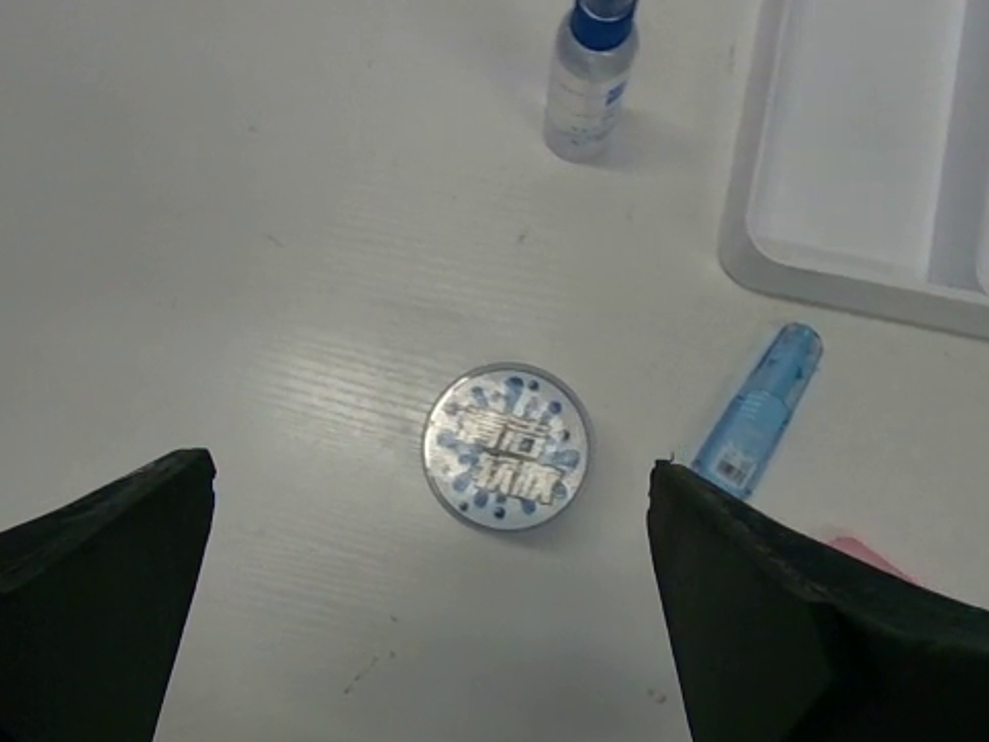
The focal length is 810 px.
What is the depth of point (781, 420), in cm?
34.8
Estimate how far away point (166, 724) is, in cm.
35.0
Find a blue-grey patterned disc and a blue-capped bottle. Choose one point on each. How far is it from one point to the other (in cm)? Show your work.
Blue-grey patterned disc: pixel (505, 448), depth ~ 29.2 cm
Blue-capped bottle: pixel (595, 45), depth ~ 28.8 cm
Difference across the image ~ 14.9 cm
Depth difference = 29.2 - 28.8 = 0.4 cm
Straight-line distance = sqrt(difference across the image**2 + depth difference**2) = sqrt(14.9**2 + 0.4**2) = 14.9 cm
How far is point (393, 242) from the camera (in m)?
0.376
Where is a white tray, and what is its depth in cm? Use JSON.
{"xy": [922, 178], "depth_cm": 36.8}
